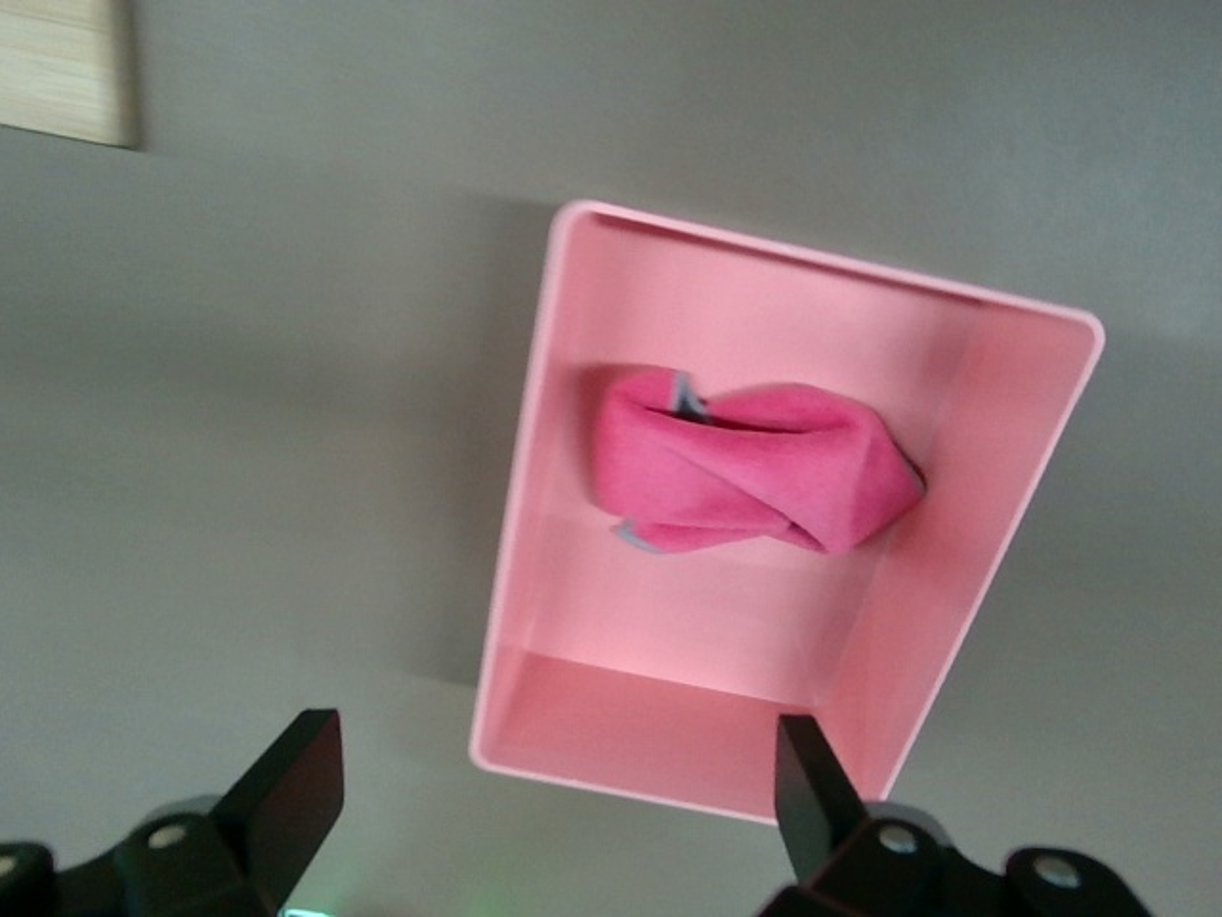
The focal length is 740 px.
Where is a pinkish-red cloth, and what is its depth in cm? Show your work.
Position in the image: (791, 463)
Edges: (594, 459), (909, 463)
Size in pixels = √((909 - 594)² + (463 - 459)²) = 315 px
Real size ≈ 18.4 cm
Depth = focal length × real size / size in pixels = 740 × 18.4 / 315 = 43.2 cm
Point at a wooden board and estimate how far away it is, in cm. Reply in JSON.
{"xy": [65, 48], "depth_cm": 37.3}
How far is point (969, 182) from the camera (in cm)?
38.7
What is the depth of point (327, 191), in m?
0.404
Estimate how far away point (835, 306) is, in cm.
41.6
